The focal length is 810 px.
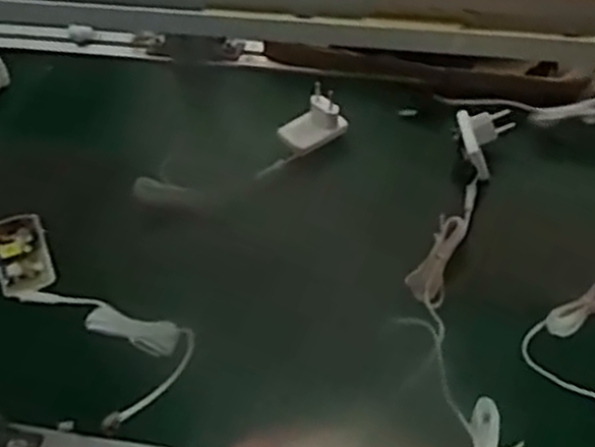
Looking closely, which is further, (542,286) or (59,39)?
(59,39)

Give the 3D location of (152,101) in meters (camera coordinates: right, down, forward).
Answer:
(-0.171, -0.149, 1.002)

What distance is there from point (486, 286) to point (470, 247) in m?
0.041

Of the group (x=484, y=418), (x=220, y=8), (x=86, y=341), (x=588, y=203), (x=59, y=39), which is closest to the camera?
(x=220, y=8)

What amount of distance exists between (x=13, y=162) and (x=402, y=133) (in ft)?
1.458

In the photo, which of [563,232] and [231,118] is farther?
[231,118]

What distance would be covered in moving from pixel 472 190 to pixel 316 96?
172mm

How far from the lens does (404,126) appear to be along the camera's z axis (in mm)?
786

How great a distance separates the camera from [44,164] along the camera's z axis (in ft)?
3.178

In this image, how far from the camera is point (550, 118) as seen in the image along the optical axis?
720 millimetres

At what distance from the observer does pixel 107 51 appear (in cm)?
91.6

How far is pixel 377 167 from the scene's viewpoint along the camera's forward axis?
0.796 metres

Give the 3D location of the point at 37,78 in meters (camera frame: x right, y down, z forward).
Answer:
(-0.282, -0.162, 0.935)

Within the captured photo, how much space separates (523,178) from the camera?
0.770 metres

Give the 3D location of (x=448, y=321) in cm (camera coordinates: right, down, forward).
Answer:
(14.7, 9.4, 78.5)

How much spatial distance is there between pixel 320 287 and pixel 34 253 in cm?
26.2

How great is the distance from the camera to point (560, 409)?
76.3 cm

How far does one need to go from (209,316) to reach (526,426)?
1.065 ft

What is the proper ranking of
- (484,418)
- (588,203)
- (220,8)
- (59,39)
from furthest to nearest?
(59,39), (588,203), (484,418), (220,8)

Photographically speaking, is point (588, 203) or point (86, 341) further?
point (86, 341)

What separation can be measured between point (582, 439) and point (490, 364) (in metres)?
0.108

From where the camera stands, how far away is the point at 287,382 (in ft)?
2.693

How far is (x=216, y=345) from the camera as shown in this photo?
83.3 centimetres
